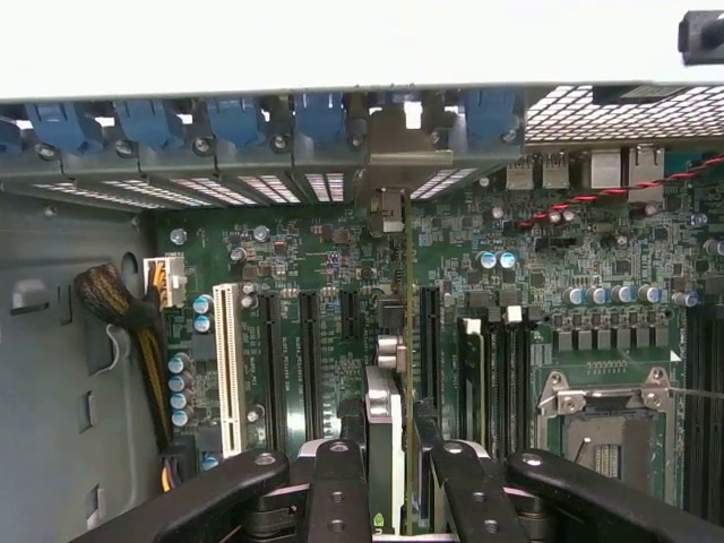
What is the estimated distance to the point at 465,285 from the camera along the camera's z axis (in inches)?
9.08

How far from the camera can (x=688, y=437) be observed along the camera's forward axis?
238 millimetres

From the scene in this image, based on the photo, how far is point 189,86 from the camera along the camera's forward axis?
75 millimetres

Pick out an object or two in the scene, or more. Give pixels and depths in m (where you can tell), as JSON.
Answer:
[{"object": "gpu", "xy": [395, 375]}, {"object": "green motherboard", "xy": [329, 273], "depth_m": 0.228}]

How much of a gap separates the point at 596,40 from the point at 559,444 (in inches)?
8.51

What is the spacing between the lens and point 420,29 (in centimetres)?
7.6

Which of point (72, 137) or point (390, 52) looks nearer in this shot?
point (390, 52)

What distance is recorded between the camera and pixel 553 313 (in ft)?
0.765

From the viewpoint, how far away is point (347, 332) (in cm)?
22.2

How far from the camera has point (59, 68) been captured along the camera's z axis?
2.92 inches

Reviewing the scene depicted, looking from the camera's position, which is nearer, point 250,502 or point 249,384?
point 250,502

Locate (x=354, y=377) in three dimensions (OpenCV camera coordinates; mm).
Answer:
(-3, 52, 231)

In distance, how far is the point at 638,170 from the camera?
7.90 inches

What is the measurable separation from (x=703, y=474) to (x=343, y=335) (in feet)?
0.695

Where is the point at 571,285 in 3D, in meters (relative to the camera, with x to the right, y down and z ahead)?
(0.111, 0.004, 0.233)

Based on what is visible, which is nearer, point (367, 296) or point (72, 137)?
point (72, 137)

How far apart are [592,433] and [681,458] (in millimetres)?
55

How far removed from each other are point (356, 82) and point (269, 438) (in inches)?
7.72
